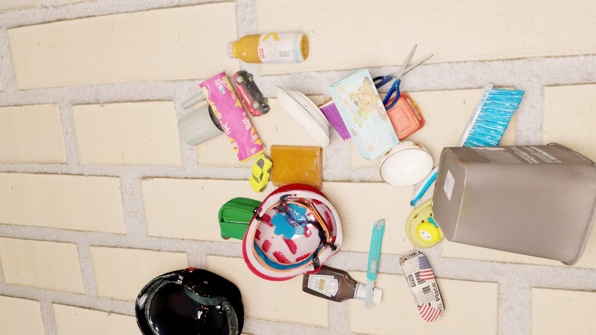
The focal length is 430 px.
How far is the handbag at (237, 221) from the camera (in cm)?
110.1
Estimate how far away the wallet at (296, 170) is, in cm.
103.8
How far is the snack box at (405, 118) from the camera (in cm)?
91.4
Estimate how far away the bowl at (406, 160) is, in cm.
92.8
